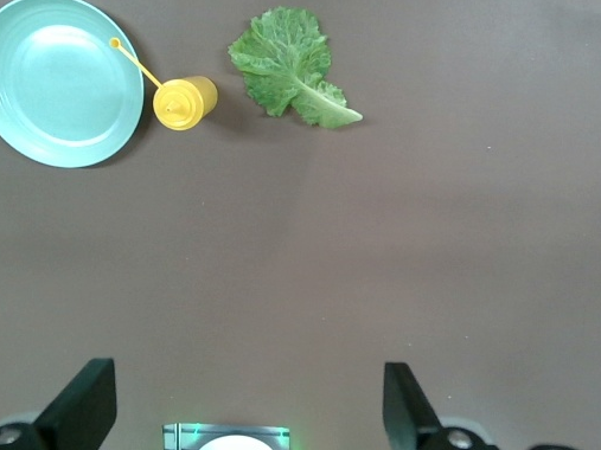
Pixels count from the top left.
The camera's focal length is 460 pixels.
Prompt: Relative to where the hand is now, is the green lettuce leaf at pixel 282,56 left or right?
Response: Looks like right.

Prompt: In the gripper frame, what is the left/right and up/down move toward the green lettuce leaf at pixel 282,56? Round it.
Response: Go 1 centimetre to the right and 19 centimetres up.

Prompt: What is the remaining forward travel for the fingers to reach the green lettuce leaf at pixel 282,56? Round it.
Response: That'd be 40 centimetres.

